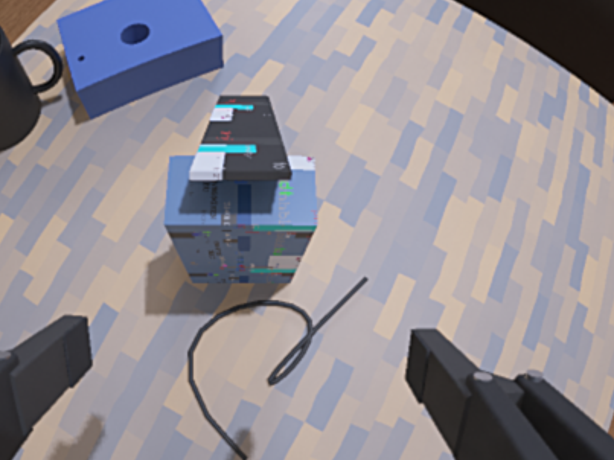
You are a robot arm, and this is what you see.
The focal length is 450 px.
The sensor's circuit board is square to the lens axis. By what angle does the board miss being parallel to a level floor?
approximately 21 degrees
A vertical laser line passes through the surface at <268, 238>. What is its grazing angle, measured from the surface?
approximately 0 degrees
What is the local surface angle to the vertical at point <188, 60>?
approximately 0 degrees
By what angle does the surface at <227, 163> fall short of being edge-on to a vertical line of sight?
approximately 46 degrees
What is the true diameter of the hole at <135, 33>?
approximately 3 cm
